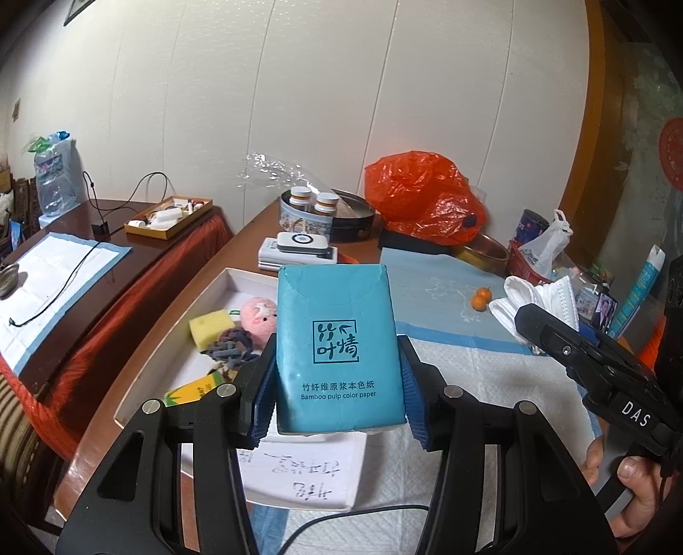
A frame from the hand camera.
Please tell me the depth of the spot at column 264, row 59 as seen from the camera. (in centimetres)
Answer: 59.5 centimetres
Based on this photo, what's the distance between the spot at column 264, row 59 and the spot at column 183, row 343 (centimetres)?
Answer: 84.1 centimetres
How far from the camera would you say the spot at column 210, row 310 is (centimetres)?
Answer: 37.2 centimetres
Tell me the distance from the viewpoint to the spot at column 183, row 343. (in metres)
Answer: 0.304 metres
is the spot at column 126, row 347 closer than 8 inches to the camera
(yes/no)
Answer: No
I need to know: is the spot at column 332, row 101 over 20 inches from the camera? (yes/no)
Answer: Yes
